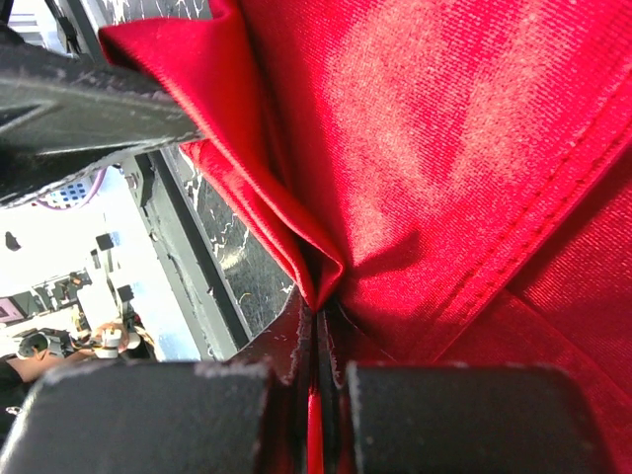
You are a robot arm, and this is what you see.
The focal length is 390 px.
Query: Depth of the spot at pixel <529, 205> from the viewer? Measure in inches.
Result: approx. 3.0 inches
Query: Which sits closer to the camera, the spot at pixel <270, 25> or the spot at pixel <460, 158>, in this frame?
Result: the spot at pixel <460, 158>
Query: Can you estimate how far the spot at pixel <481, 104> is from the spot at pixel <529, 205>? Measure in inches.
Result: approx. 0.9 inches
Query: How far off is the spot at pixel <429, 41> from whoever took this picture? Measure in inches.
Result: approx. 3.1 inches
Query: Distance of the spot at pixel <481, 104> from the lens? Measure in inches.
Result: approx. 3.0 inches
